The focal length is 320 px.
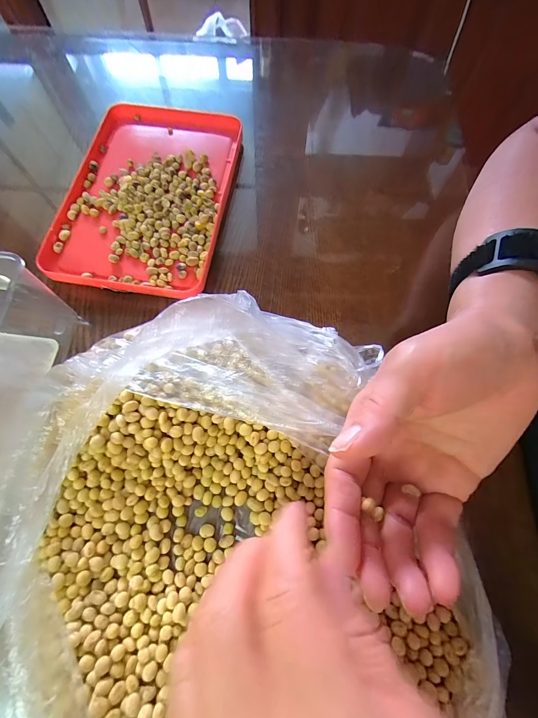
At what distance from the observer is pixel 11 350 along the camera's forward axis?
0.747 ft

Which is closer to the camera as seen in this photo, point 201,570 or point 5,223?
point 201,570

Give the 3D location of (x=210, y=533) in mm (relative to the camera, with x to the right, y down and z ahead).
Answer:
(-37, 110, 201)

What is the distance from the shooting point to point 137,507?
7.87 inches

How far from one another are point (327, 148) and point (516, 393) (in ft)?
4.369

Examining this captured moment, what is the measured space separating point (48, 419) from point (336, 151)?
1411 millimetres

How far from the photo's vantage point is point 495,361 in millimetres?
146

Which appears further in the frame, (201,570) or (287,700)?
(201,570)

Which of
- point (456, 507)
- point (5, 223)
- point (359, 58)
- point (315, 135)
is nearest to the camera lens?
point (456, 507)

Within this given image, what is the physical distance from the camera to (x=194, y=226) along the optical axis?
275 millimetres

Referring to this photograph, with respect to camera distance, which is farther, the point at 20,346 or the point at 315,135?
the point at 315,135

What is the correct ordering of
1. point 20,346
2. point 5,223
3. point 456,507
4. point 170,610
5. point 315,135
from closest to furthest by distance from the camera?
1. point 456,507
2. point 170,610
3. point 20,346
4. point 315,135
5. point 5,223

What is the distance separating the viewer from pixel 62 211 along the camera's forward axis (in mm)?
278

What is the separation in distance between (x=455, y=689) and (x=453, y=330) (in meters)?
0.181

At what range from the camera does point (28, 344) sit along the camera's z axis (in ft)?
0.775

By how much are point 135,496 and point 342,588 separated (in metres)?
0.138

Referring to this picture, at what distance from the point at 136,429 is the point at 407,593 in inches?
6.31

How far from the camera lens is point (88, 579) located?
0.187 m

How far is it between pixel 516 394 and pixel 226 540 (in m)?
0.183

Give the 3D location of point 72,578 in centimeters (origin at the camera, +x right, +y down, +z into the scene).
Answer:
(-11.8, 13.2, 19.1)

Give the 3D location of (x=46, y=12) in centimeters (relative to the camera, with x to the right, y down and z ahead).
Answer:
(-58.6, -91.3, 83.9)

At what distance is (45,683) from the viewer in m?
0.163

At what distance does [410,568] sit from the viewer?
13.8 cm
